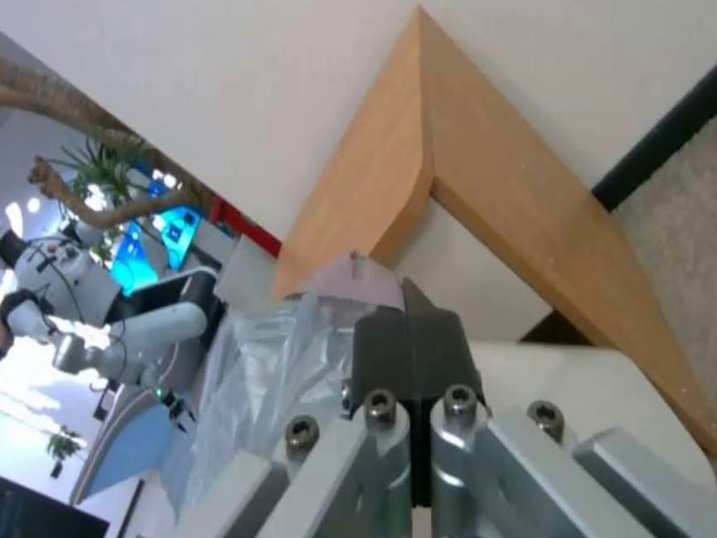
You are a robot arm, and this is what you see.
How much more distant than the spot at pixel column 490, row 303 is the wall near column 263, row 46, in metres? 0.254 m
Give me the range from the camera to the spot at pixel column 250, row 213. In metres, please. 0.785 m
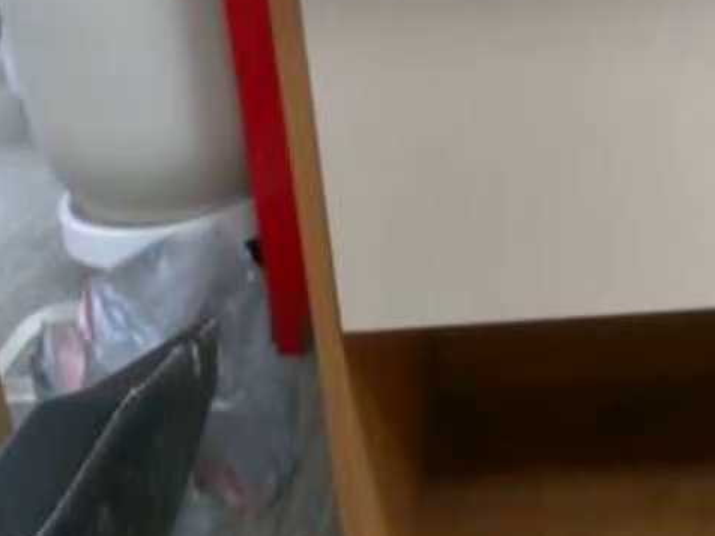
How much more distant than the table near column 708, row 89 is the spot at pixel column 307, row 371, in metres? 0.625 m
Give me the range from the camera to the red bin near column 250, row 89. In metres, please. 0.838 m
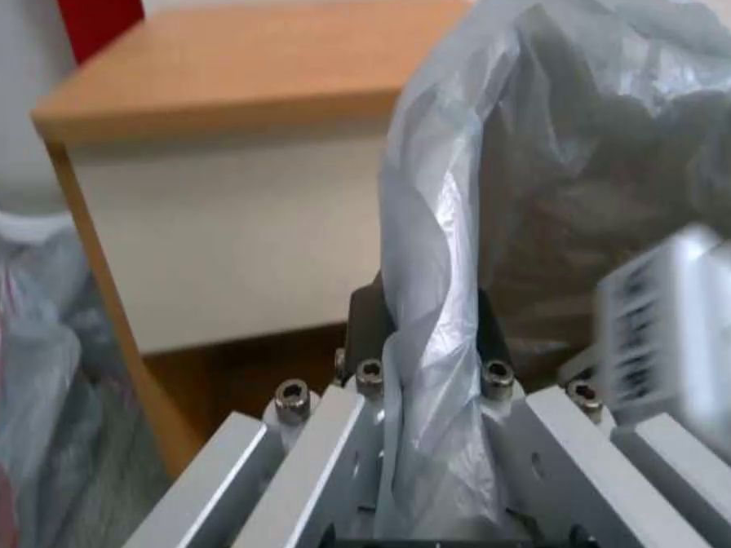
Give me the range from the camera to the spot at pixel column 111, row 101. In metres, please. 0.262 m
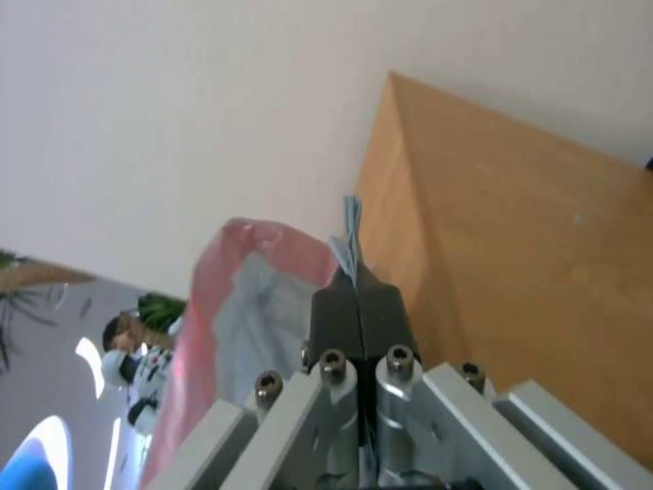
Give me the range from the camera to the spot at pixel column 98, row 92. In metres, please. 0.448 m
